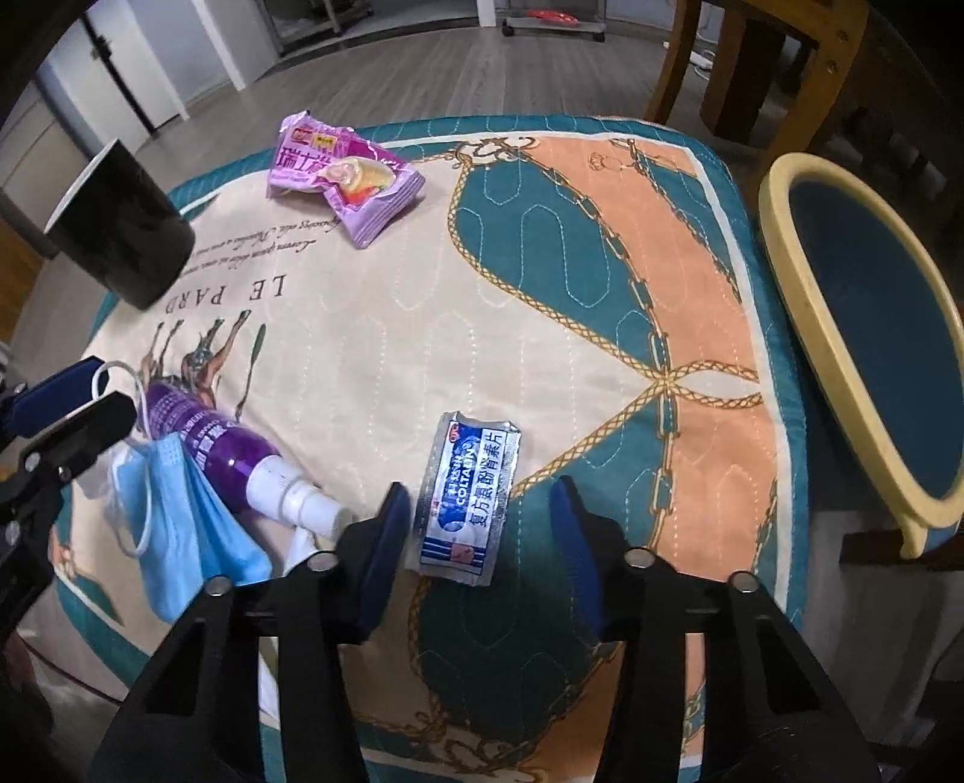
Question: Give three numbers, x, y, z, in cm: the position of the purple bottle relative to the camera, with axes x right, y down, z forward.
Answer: (-8.8, 2.5, 11.3)

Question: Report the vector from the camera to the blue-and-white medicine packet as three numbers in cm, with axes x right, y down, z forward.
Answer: (-0.7, 3.3, 12.0)

